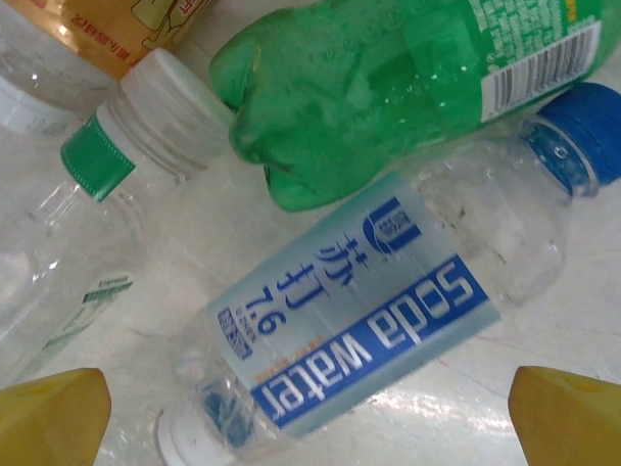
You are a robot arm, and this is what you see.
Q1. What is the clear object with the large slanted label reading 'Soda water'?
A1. It is a plastic soda water bottle.

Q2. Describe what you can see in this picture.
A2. Several plastic drink bottles lie close together on a pale surface, with two yellow gripper fingers at the bottom corners.

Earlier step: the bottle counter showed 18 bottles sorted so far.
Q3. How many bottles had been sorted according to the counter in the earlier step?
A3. 18 bottles

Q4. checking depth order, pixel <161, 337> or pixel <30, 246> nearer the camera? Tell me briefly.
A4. Of the two, pixel <161, 337> and pixel <30, 246>, the one nearest the camera is pixel <30, 246>.

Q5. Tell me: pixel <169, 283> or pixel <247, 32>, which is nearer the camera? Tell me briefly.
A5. Of pixel <169, 283> and pixel <247, 32>, the one in front from the camera's view is pixel <247, 32>.

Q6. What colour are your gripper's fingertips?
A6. Yellow

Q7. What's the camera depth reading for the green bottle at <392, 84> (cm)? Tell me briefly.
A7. The green bottle at <392, 84> sits 11.0 centimetres from the camera.

